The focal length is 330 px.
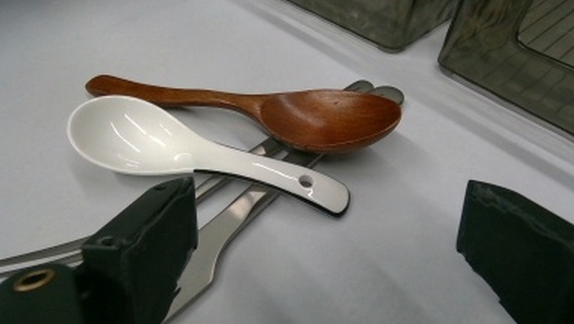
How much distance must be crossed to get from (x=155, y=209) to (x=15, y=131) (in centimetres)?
17.5

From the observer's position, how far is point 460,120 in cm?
17.3

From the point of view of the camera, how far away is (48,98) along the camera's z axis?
206mm

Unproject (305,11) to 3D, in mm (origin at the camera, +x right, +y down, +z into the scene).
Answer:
(15, -117, 254)

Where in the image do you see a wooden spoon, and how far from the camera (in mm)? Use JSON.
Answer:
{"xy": [317, 119], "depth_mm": 151}

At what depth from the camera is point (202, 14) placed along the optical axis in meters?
0.26

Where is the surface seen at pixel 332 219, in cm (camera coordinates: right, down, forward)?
(2.0, 2.5, 14.0)

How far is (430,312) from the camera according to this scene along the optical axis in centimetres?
11.3

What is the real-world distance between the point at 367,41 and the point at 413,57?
0.03m

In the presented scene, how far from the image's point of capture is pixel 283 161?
0.500 feet

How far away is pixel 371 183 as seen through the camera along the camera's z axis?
151 millimetres

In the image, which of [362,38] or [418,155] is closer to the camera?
[418,155]

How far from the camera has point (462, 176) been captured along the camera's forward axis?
0.495 feet

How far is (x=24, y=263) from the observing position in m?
0.13

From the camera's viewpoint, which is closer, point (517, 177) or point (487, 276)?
point (487, 276)

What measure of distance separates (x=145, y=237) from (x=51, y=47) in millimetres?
254

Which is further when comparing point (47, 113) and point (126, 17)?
point (126, 17)

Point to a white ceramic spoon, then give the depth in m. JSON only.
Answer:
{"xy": [137, 137], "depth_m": 0.160}

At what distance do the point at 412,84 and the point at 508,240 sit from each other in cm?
13.7
